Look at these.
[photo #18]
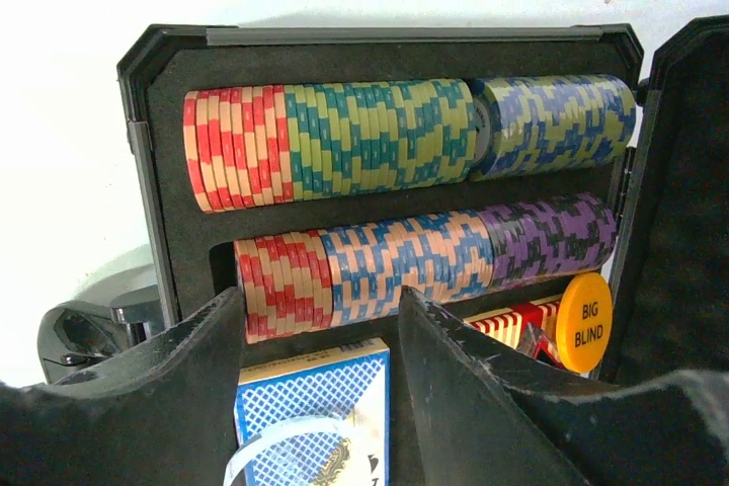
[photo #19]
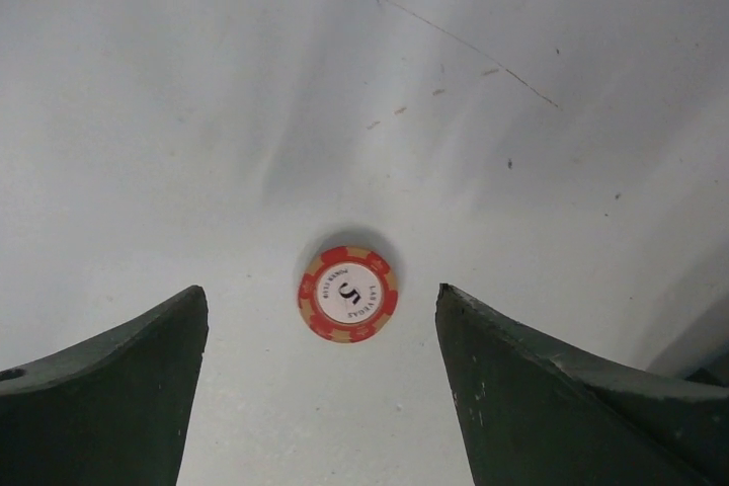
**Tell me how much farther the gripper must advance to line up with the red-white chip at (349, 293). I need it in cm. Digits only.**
1.7

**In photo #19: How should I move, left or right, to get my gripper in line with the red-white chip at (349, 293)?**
right

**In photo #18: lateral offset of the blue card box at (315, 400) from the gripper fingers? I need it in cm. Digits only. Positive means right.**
-0.2

